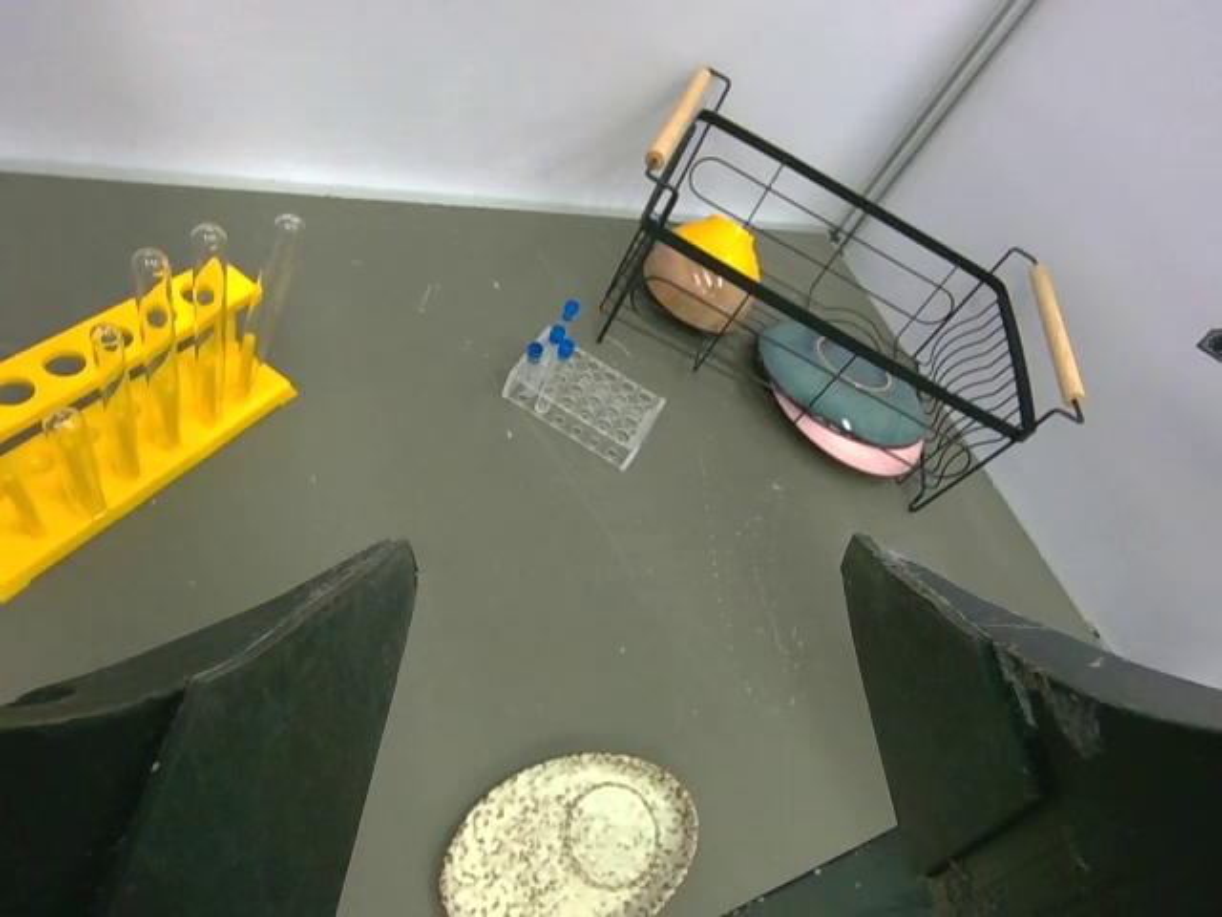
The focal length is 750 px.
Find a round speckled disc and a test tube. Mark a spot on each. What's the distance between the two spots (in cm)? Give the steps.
Round speckled disc: at (587, 835), depth ~ 49.0 cm
Test tube: at (104, 335), depth ~ 45.3 cm
Difference in the image plane ~ 43.9 cm
Depth difference = 49.0 - 45.3 = 3.7 cm
Total distance = sqrt(difference in the image plane**2 + depth difference**2) = sqrt(43.9**2 + 3.7**2) = 44.1 cm
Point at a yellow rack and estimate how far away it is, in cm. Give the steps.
Pixel: (48, 377)
Edge pixels: (41, 345), (148, 496)
Apparent size = sqrt((148 - 41)**2 + (496 - 345)**2) = 185 px
True size ~ 11.3 cm
Depth = focal length * true size / apparent size = 750 * 11.3 / 185 = 45.8 cm
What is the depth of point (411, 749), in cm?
48.3
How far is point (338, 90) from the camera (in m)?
0.694
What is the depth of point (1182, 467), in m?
0.776
